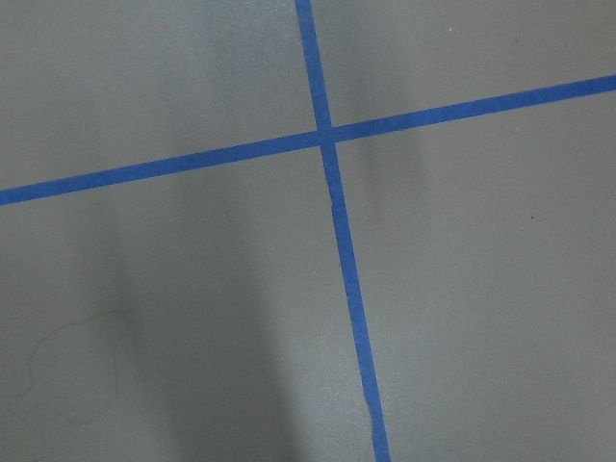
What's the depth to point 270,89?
296 millimeters
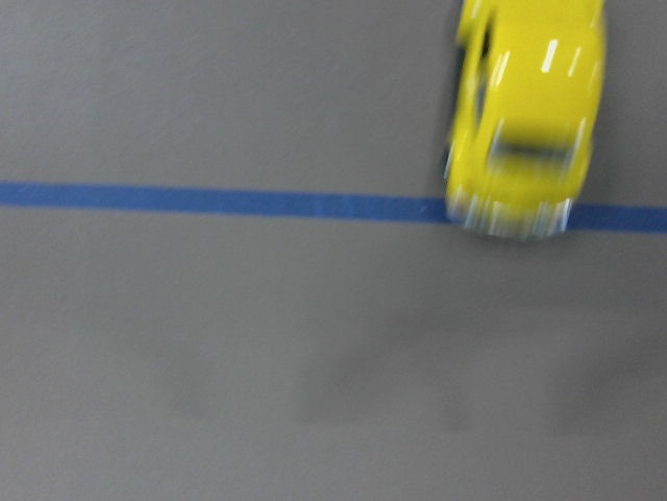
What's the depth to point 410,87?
192 millimeters
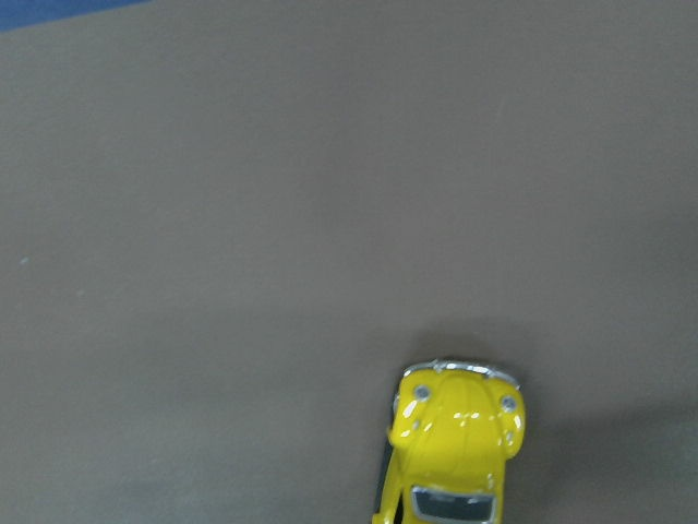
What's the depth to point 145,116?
166 millimeters
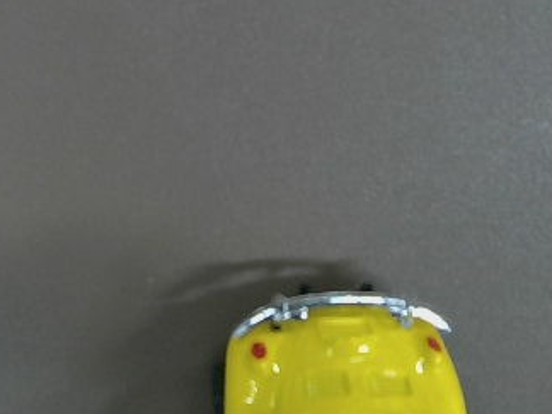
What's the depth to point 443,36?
159 millimeters
